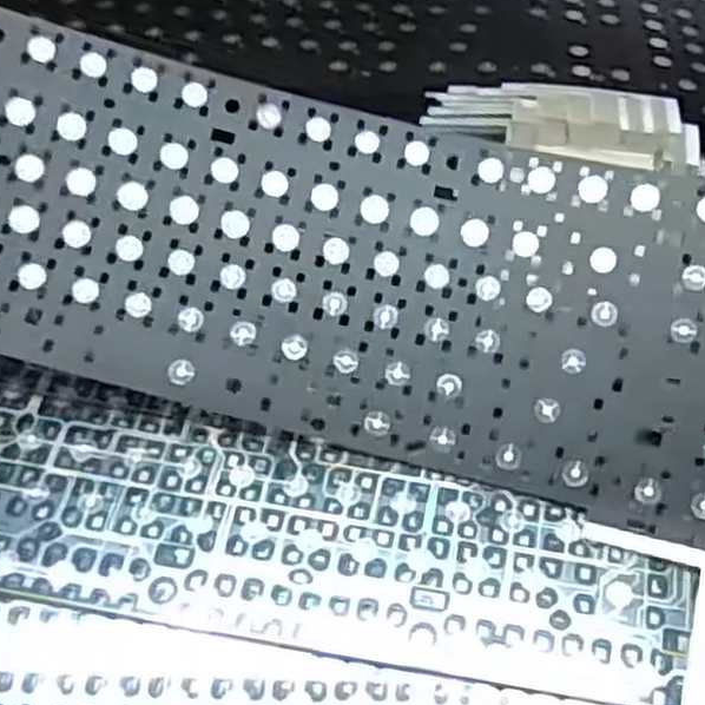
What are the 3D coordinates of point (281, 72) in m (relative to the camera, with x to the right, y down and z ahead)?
(-0.033, -0.133, 0.451)

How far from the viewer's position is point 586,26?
46.9 cm

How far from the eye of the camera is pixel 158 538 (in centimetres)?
32.0

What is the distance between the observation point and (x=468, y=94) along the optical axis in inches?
16.90

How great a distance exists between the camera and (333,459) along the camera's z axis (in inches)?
13.08

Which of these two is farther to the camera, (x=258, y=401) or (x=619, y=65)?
(x=619, y=65)

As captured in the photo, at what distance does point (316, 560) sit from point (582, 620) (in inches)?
3.51

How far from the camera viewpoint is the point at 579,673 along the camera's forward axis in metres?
0.288

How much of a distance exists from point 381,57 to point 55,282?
20.2 centimetres

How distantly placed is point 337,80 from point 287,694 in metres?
0.278

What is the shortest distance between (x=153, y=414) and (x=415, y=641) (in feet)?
0.410

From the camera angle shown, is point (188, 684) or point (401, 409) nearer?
point (188, 684)

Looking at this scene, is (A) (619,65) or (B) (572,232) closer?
(B) (572,232)

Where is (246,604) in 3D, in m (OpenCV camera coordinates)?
(-0.033, 0.081, 0.307)

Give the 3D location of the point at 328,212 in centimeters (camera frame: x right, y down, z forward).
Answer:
(-0.8, -5.2, 34.7)

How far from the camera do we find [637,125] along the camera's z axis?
0.412 metres

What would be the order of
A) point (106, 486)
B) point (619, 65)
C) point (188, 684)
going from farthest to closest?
point (619, 65), point (106, 486), point (188, 684)

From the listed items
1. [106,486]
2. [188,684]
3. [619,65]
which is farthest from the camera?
[619,65]

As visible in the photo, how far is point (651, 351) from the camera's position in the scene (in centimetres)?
31.6

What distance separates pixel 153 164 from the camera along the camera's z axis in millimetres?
351

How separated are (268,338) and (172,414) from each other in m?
0.045

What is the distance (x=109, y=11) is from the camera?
48.3 cm

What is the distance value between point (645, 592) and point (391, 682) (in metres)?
0.088
